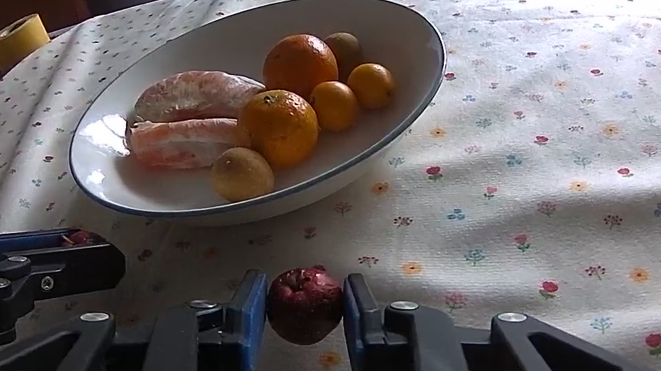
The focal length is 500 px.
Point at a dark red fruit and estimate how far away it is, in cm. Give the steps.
Pixel: (302, 297)
Opposite edges: (304, 268), (304, 344)
Apparent size = 344 − 268 = 76 px
Real size ≈ 2.0 cm
Distance = focal length × real size ÷ apparent size = 500 × 2.0 ÷ 76 = 13.2 cm
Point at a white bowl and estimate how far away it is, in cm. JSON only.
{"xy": [395, 37], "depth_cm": 27.6}
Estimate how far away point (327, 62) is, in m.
0.26
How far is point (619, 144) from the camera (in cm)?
20.3
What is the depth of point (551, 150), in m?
0.21
